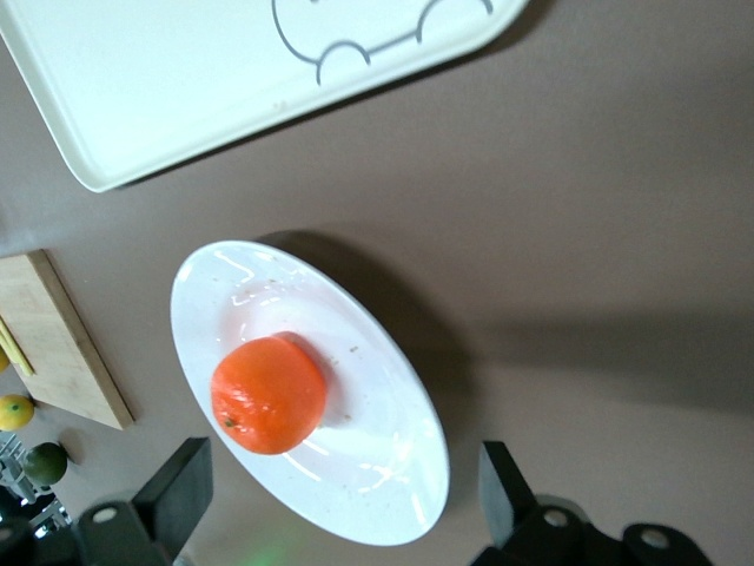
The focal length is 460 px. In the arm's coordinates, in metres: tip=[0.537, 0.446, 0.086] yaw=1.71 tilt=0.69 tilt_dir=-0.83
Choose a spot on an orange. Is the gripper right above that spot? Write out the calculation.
Orange: at (268, 386)
Spot straight below the gripper: (415, 379)
Offset right in the picture ≈ -0.086 m
Offset up in the picture ≈ -0.036 m
Picture right, in the arm's axes = (cos(yaw), sin(yaw)) = (cos(1.71), sin(1.71)) = (-0.139, 0.990)
Picture up, in the arm's axes = (-sin(yaw), cos(yaw)) = (-0.990, -0.139)
Move = offset right * picture right + offset up * picture up = -0.086 * (-0.139, 0.990) + (-0.036) * (-0.990, -0.139) = (0.048, -0.080) m
Target = tip + move = (0.537, 0.446) + (0.048, -0.080) = (0.585, 0.366) m
Length of the move = sqrt(0.048^2 + (-0.080)^2) = 0.093 m
Lined up (within 0.02 m)? 0.093 >= 0.02, so no
